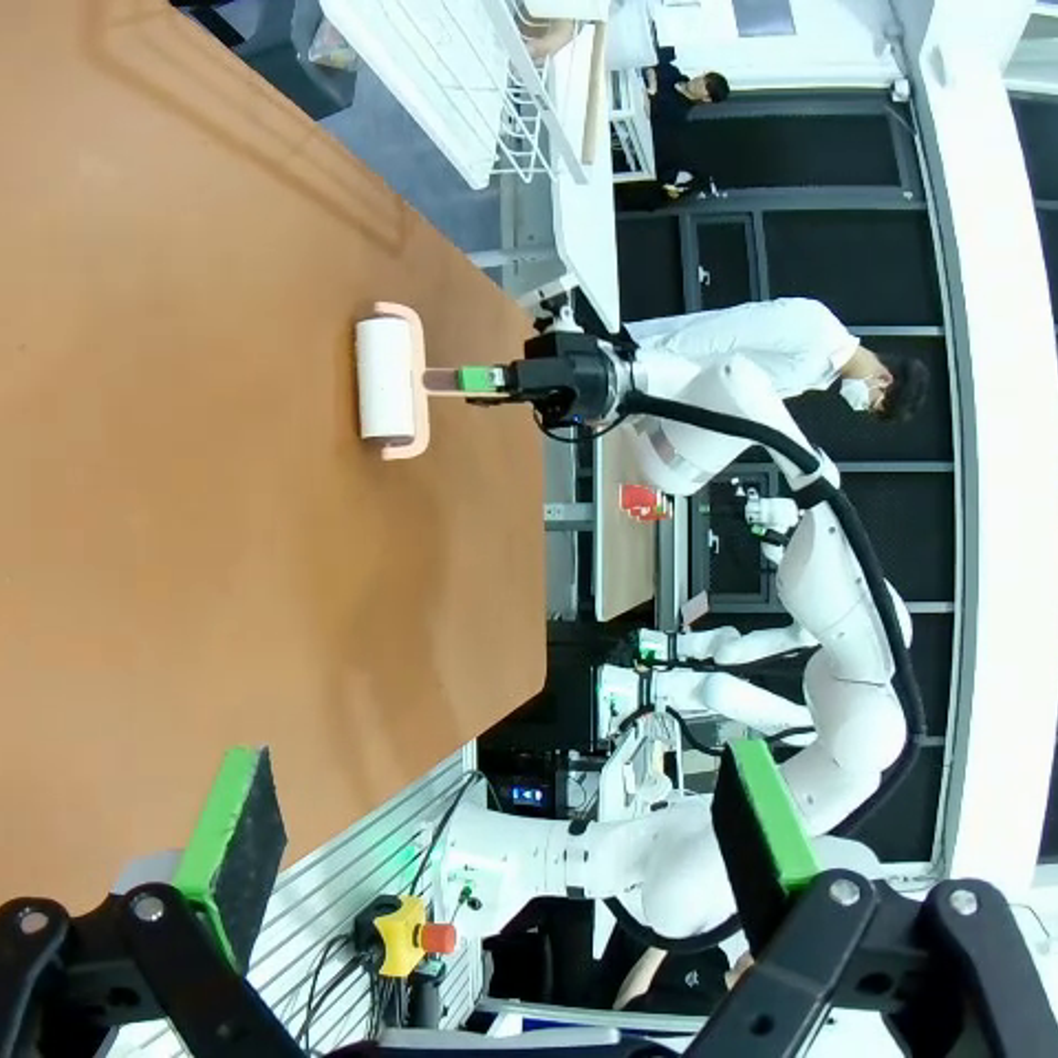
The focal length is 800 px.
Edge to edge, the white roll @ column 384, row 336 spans forty-four millimetres.
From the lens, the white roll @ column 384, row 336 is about six hundred forty-five millimetres away.
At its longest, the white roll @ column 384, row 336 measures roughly one hundred two millimetres.
